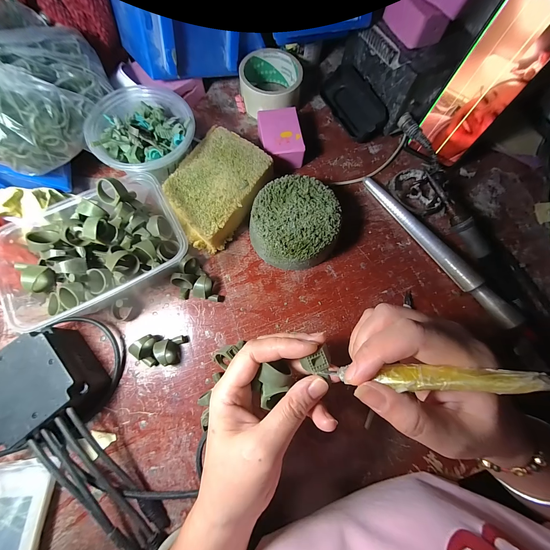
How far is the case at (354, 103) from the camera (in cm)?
34.1
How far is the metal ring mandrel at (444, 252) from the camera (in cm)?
29.4
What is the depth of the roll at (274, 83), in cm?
34.4
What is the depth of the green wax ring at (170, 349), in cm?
25.2
